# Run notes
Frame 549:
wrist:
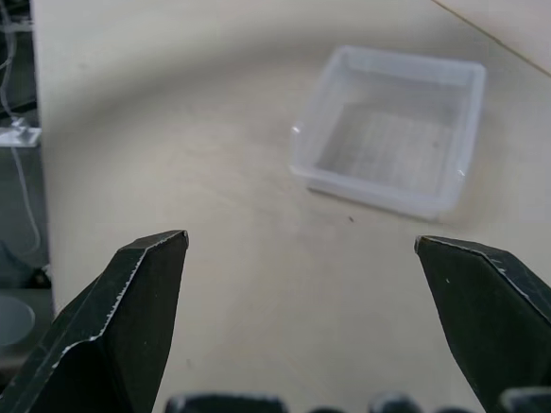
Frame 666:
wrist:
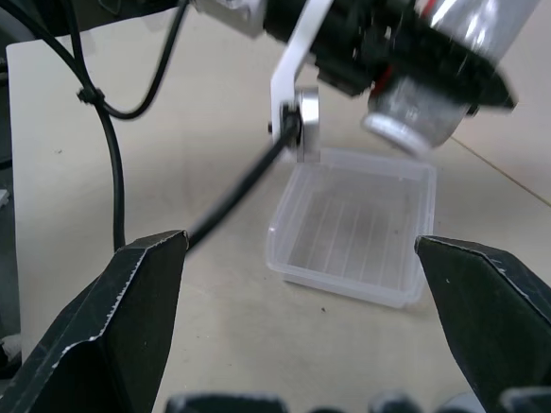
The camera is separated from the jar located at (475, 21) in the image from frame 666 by 18.1 cm.
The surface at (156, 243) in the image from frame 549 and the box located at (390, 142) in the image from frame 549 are 22.2 cm apart.
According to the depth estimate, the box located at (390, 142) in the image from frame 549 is 26.7 cm from the camera.
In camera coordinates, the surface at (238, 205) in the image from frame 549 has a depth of 25.0 cm.
